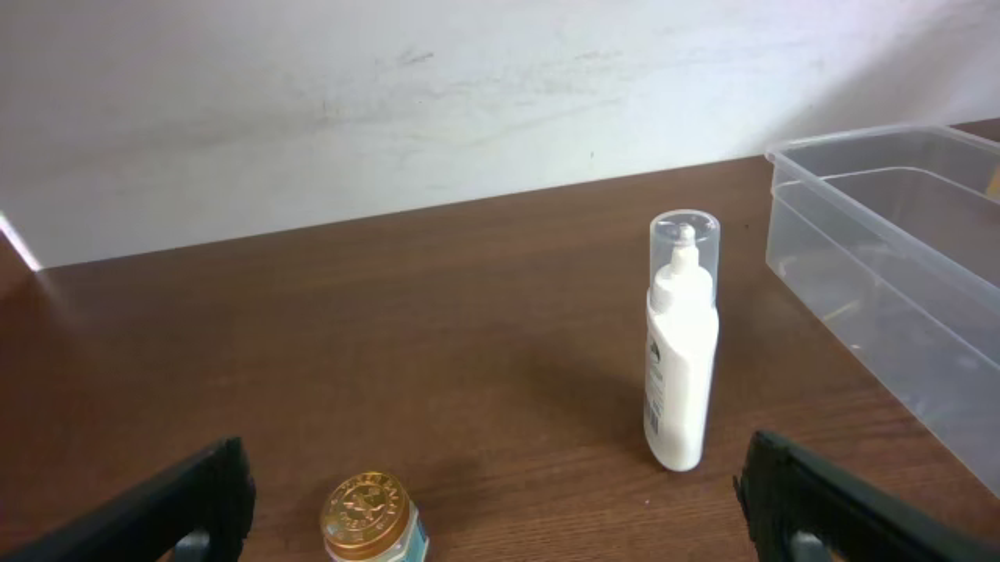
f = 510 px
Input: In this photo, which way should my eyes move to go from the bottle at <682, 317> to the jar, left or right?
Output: left
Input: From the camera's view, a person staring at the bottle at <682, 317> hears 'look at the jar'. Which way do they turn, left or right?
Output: left
